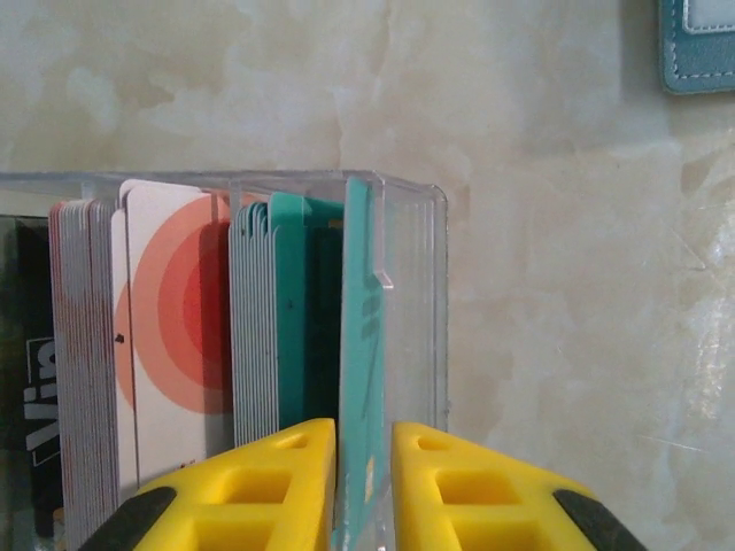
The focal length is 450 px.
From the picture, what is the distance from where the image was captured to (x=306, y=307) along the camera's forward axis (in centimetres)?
10.6

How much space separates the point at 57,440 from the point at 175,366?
3.8cm

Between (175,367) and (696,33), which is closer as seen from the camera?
(175,367)

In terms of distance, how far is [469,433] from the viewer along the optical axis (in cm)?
15.2

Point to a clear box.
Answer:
(416, 287)

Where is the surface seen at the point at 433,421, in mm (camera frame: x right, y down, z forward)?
(25, 48, 150)

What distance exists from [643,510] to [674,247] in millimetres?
86

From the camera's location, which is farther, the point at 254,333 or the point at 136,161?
the point at 136,161

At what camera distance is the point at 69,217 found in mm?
92

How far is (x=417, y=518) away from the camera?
0.059 meters

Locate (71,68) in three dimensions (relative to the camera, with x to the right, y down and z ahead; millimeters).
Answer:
(-104, -76, 161)

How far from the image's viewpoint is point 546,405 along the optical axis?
5.82 inches

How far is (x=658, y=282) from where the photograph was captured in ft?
0.462

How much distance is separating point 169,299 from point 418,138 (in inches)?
3.69

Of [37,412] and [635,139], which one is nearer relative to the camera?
[37,412]

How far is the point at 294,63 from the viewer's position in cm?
15.1

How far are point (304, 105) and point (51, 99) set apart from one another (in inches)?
3.75

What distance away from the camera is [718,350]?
5.50 inches
